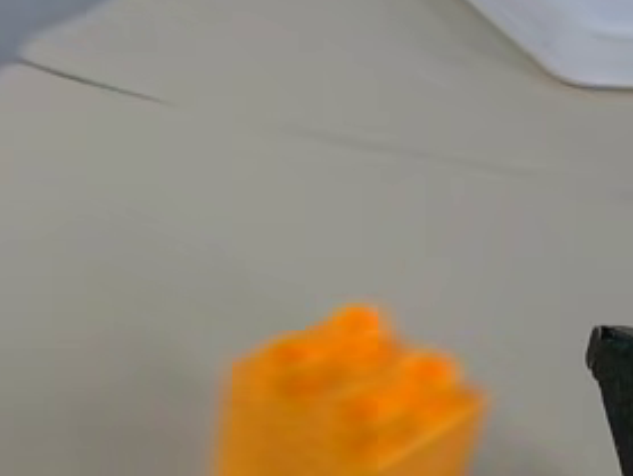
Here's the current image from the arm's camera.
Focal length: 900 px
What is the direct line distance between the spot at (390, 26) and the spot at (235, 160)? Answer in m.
~0.176 metres.

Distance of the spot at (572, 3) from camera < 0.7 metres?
Yes.

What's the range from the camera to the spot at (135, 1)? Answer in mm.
~427 millimetres.

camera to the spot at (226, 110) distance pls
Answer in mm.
~327 millimetres.

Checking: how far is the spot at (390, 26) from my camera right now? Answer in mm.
~440 millimetres.

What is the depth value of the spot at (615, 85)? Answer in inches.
~15.6 inches.

